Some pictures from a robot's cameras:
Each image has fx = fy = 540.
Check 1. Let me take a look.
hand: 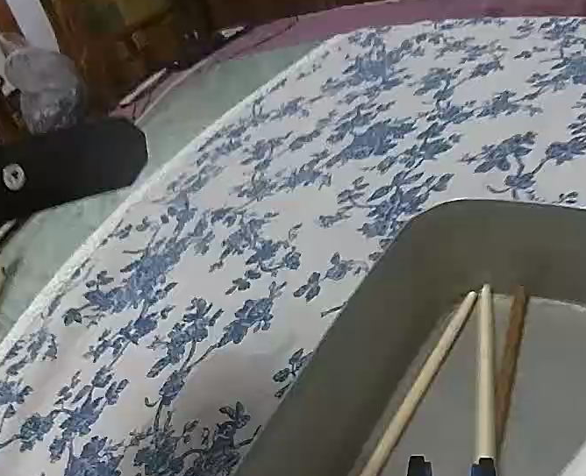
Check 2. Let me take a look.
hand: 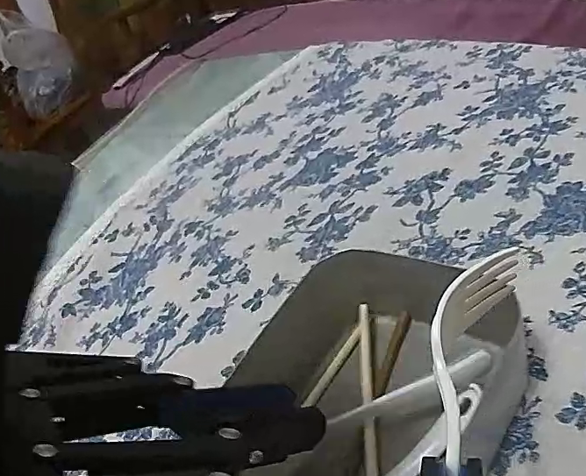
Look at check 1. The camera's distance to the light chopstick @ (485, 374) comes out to 198 mm.
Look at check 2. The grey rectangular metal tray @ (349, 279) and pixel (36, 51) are 1850 mm apart.
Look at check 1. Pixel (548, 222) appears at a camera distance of 192 mm.
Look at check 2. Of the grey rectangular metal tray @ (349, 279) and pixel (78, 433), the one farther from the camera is the grey rectangular metal tray @ (349, 279).
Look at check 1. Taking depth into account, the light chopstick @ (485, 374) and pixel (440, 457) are 39 mm apart.
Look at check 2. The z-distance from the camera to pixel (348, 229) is 405 mm.
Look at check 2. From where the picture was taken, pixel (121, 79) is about 1597 mm away.
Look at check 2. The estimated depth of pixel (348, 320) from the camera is 320 mm.
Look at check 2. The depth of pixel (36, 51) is 1703 mm.
